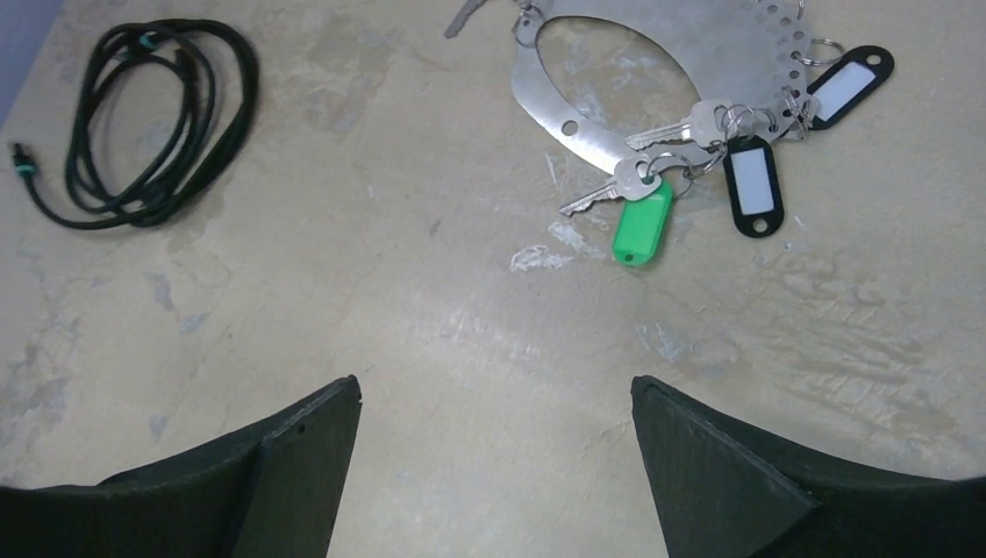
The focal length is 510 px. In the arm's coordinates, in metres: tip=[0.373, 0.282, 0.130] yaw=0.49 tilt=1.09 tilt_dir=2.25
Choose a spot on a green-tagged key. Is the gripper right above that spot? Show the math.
Green-tagged key: pixel (642, 227)
Where the gripper would land: (574, 388)
Gap right in the image ≈ 0.039 m
Gap up in the image ≈ 0.077 m
Image right, in the arm's axes = (cos(yaw), sin(yaw)) = (cos(0.49), sin(0.49)) = (0.882, 0.471)
Image up, in the arm's axes = (-sin(yaw), cos(yaw)) = (-0.471, 0.882)
Move = gap right × image right + gap up × image up = 0.039 × (0.882, 0.471) + 0.077 × (-0.471, 0.882) = (-0.002, 0.086) m
New position = tip + move = (0.373, 0.282) + (-0.002, 0.086) = (0.371, 0.368) m
Distance to move = √((-0.002)² + 0.086²) = 0.086 m
Lined up (within 0.02 m)? 0.086 ≥ 0.02, so no
